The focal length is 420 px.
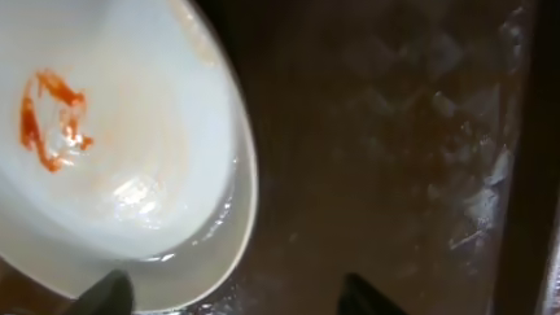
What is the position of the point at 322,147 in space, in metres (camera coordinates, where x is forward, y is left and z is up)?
(0.153, -0.015, 0.004)

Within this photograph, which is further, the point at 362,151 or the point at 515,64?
the point at 362,151

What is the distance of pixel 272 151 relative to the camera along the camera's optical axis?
160mm

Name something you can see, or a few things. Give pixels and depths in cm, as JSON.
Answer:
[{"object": "plate", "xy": [56, 77], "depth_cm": 16.6}]

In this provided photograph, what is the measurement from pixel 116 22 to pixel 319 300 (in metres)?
0.143

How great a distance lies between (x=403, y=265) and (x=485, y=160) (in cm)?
5.2

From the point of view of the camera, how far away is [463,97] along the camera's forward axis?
13.2 cm

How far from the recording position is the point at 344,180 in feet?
0.517

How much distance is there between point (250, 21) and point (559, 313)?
148 millimetres

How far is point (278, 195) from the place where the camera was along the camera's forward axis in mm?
169

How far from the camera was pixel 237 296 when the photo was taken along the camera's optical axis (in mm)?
206

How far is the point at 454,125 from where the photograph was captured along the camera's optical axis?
0.449ft

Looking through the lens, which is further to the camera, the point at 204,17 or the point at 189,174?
the point at 189,174

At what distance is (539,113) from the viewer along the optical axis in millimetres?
129

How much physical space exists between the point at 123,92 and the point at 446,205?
4.96 inches

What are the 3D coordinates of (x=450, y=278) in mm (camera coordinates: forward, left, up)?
(165, -62, -44)

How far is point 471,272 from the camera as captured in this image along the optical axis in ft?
0.530

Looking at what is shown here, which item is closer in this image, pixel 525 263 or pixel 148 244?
pixel 525 263
